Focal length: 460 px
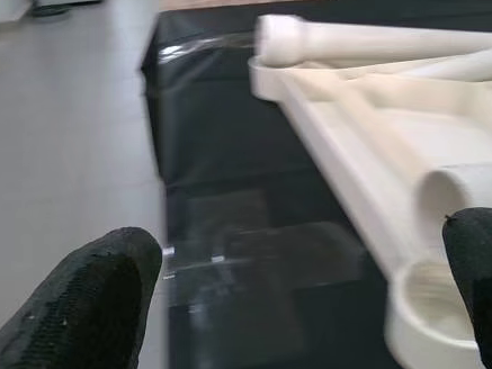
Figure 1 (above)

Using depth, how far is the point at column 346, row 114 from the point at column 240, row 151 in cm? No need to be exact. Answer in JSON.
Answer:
{"estimate_cm": 9}
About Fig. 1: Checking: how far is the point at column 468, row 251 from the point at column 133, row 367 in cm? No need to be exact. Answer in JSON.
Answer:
{"estimate_cm": 7}
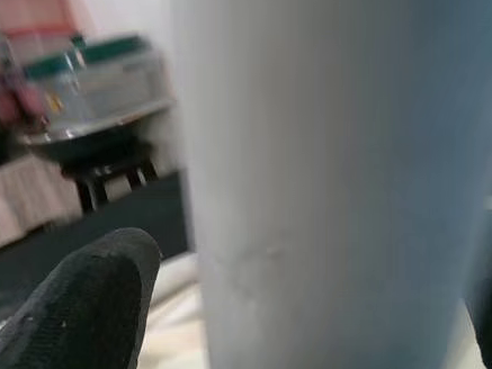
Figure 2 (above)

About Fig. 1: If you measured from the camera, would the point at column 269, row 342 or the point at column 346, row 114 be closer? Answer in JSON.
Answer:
{"estimate": "point at column 269, row 342"}
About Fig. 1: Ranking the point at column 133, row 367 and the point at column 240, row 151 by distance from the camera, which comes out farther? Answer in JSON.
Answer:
{"estimate": "point at column 240, row 151"}
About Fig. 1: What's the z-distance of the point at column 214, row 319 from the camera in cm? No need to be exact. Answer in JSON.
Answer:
{"estimate_cm": 25}
